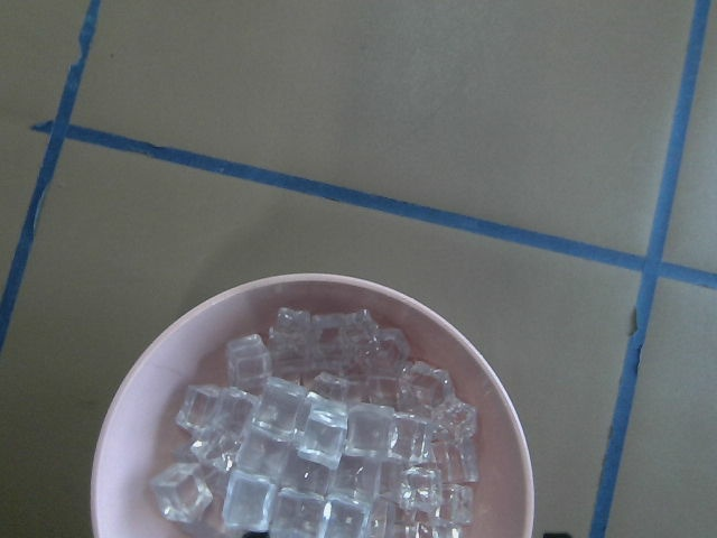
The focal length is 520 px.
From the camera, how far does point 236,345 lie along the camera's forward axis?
0.296 meters

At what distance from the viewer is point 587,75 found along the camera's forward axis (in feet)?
1.141

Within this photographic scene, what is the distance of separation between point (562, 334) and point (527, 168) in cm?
11.1

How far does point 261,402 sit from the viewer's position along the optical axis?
27.3cm

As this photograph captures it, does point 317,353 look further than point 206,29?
No

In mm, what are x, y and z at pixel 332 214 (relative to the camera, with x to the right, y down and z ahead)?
(-18, -35, 343)

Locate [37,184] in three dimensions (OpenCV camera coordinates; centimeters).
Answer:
(-21.6, -5.6, 34.7)

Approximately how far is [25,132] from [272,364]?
23.6cm

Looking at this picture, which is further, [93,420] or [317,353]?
[93,420]

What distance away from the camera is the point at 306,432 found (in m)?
0.272

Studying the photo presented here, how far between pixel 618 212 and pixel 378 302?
0.189 metres

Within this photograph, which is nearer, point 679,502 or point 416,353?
point 416,353

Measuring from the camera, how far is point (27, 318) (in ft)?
1.118

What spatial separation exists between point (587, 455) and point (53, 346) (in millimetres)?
353

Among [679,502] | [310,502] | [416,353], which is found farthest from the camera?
[679,502]

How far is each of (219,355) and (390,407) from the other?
0.102 m

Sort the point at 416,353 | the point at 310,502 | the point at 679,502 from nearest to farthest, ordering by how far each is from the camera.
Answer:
1. the point at 310,502
2. the point at 416,353
3. the point at 679,502

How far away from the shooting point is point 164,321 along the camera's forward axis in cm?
34.0

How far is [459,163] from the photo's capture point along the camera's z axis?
34.4 cm

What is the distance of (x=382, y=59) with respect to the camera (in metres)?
0.350

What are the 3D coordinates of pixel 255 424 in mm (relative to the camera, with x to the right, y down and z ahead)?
(-54, 82, 271)

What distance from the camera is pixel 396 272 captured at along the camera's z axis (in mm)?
340

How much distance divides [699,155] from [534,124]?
11.1 centimetres
